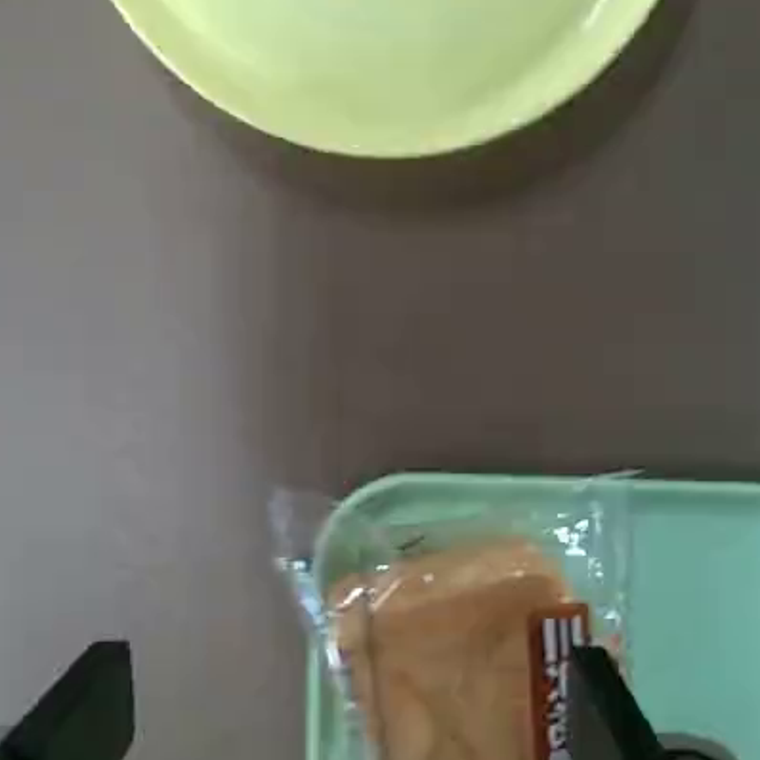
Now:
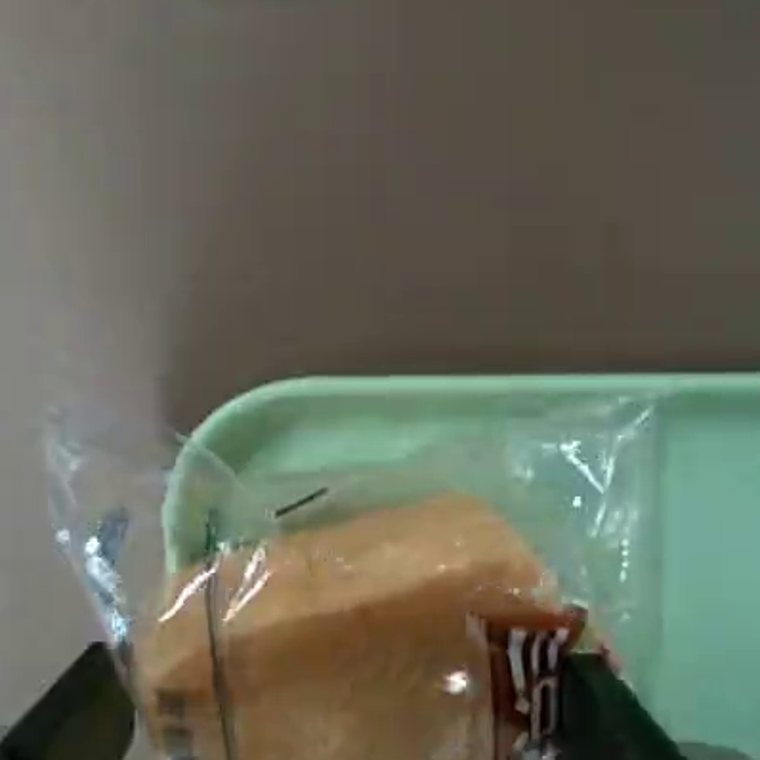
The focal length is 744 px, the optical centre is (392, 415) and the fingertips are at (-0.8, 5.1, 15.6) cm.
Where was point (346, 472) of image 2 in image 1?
[436, 526]
